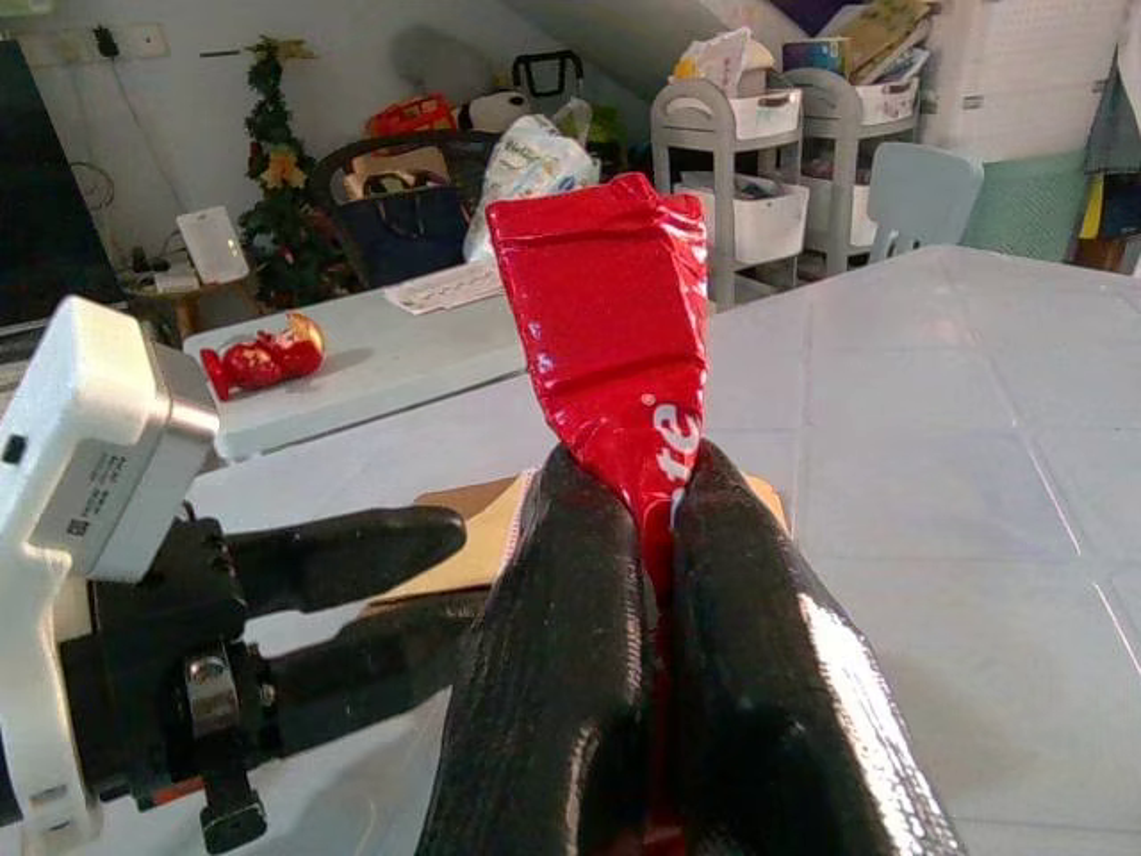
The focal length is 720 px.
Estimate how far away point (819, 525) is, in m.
0.309
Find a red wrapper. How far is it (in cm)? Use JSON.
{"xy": [610, 345], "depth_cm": 8.8}
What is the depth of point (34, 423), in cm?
12.8
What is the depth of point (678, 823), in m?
0.066
